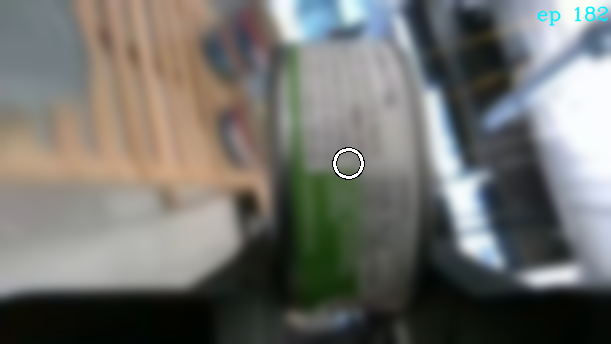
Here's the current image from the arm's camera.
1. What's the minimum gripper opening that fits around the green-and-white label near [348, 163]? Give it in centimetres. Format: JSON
{"value_cm": 2.6}
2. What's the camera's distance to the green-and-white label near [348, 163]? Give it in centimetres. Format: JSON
{"value_cm": 6.5}
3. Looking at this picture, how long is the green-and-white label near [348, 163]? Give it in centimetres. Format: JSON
{"value_cm": 6.7}
